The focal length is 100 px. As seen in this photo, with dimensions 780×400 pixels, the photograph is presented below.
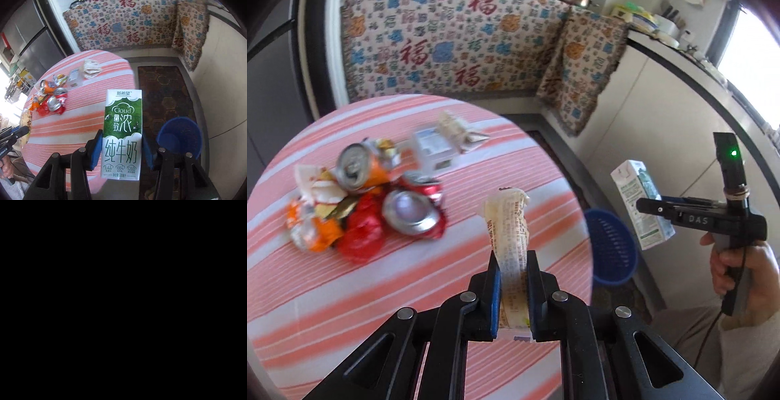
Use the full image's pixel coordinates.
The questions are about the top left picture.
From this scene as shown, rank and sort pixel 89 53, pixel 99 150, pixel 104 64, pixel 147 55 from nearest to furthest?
pixel 99 150
pixel 104 64
pixel 89 53
pixel 147 55

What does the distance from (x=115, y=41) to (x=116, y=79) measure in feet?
2.19

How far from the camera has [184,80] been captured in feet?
2.53

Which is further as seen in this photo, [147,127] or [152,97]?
[152,97]

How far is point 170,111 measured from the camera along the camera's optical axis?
0.66 meters

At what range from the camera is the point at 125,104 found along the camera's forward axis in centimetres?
11.8

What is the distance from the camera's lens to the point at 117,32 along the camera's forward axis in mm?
639

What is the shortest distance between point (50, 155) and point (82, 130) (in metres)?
0.15

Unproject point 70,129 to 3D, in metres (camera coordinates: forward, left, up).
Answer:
(0.239, 0.146, -0.066)

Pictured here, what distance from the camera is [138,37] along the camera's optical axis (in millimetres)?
672

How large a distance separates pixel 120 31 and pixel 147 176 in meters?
1.13

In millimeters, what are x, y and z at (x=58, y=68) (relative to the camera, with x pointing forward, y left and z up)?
(432, 364, 220)

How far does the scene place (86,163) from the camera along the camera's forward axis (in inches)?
2.61

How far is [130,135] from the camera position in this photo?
0.345 feet

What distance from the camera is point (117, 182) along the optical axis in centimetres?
48.7

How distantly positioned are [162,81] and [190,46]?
428 mm

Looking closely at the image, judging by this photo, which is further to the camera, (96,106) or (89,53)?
(89,53)
